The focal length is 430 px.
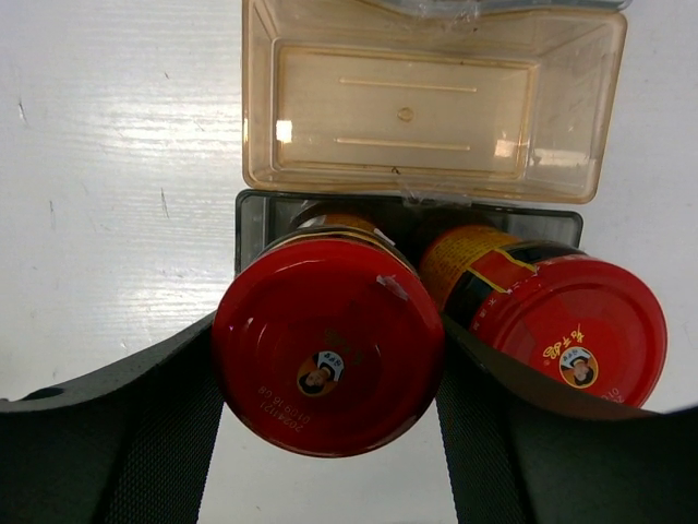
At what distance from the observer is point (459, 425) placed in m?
0.108

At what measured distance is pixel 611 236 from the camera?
0.262 m

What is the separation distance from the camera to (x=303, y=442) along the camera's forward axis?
11.3 centimetres

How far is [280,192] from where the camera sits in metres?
0.189

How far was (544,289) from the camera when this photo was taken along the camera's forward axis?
5.02 inches

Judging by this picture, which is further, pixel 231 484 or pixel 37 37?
pixel 231 484

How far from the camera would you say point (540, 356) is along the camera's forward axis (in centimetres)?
13.0

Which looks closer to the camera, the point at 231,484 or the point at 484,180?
the point at 484,180

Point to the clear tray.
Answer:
(431, 104)

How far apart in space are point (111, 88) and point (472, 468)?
24.7cm

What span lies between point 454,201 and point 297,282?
12.4 centimetres

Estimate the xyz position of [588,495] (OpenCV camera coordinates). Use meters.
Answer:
(0.032, 0.030, 0.056)

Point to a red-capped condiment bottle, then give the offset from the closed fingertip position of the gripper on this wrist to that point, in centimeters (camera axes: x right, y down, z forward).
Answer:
(328, 344), offset (0.1, 0.2, -4.1)

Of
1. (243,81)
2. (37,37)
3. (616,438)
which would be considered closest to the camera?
(616,438)

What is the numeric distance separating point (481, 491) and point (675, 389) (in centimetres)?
28.7

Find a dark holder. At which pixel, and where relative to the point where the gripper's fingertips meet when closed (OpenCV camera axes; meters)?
[260,215], offset (-0.033, -0.040, 0.043)

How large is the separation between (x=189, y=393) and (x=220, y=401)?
1.03 inches

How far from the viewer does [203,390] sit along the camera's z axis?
118mm

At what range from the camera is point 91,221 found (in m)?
0.244

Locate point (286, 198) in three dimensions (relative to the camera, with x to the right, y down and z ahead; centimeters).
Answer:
(-2.7, -3.0, 19.0)
